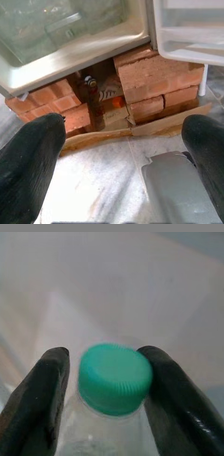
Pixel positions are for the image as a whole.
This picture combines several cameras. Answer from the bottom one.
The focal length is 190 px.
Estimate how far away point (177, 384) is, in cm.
6.7
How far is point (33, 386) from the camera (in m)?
0.064
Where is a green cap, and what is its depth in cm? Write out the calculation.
Pixel: (114, 378)
Opposite edges: (78, 371), (149, 389)
Size in the image = √((149 - 78)² + (389 - 371)²) = 73 px
Physical size ≈ 3.0 cm
Depth = focal length × physical size / size in the image = 190 × 3.0 / 73 = 7.8 cm
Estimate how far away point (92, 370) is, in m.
0.076
